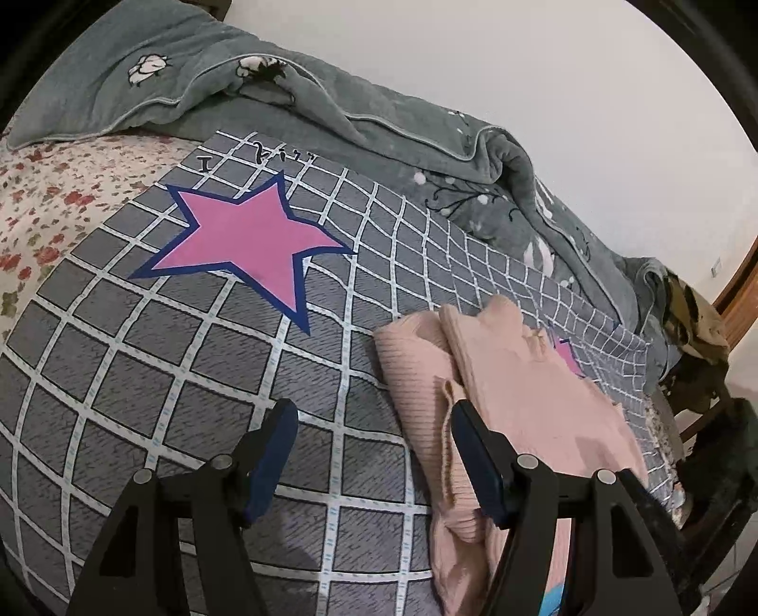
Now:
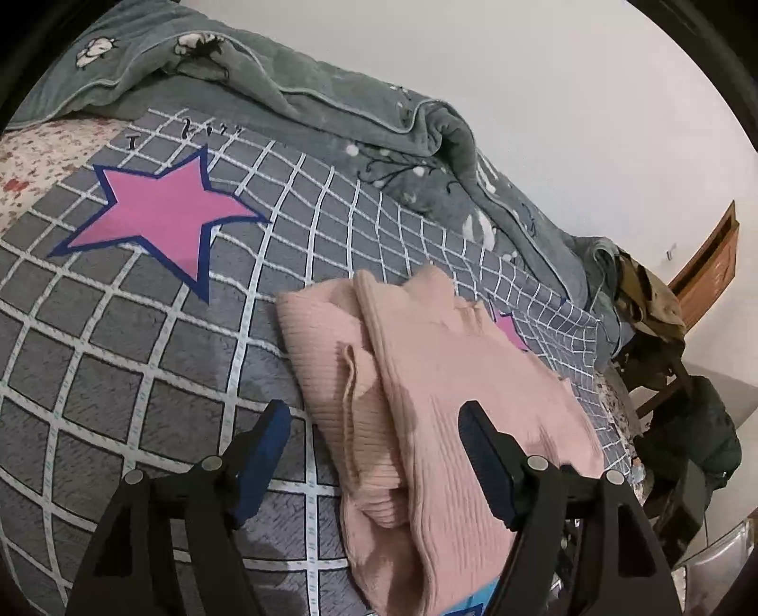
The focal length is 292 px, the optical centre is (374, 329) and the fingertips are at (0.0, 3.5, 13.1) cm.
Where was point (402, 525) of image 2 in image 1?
[480, 541]
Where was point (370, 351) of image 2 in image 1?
[461, 384]
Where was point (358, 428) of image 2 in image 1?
[455, 456]
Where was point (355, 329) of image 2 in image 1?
[446, 362]
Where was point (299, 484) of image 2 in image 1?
[399, 504]
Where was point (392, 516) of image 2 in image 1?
[474, 532]
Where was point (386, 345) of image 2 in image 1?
[474, 377]
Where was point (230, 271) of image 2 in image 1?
[325, 303]
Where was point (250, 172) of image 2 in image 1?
[329, 201]
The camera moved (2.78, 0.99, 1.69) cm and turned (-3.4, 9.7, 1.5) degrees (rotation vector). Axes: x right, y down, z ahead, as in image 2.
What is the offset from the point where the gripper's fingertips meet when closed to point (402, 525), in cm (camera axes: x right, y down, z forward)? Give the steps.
In image 1: (480, 541)
Lens distortion: too large to triangulate
Depth by eye: about 12.2 cm
Right of the camera: about 1.4 cm
Down from the camera: about 9.8 cm
From the fingertips = (right, down, depth) - fingertips = (1.4, 9.8, 12.2) - (0.0, 3.5, 13.1) = (1.4, 6.3, -0.9) cm
If I closed now, would that point be between the fingertips? no
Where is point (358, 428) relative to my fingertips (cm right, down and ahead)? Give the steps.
In image 1: (455, 456)
Lens distortion: too large to triangulate
Depth by eye: about 13.2 cm
Right of the camera: about -0.8 cm
Down from the camera: about 4.7 cm
From the fingertips = (right, down, depth) - fingertips = (-0.8, 4.7, 13.2) - (0.0, 3.5, 13.1) = (-0.8, 1.2, 0.1) cm
If I closed now, would that point be between the fingertips? maybe
